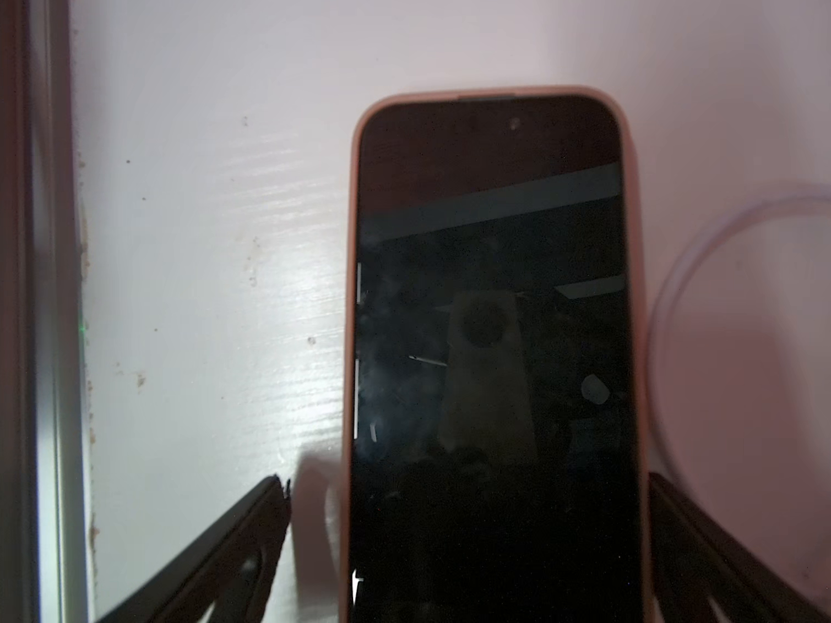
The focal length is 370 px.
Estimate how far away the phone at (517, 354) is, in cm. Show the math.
Actual size ~ 7.2 cm
Endpoints: (346, 357), (637, 353)
Apparent size = sqrt((637 - 346)**2 + (357 - 353)**2) = 291 px
Depth = focal length * actual size / apparent size = 370 * 7.2 / 291 = 9.2 cm
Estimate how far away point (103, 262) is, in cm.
11.2
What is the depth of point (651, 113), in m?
0.105
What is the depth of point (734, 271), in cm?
9.9
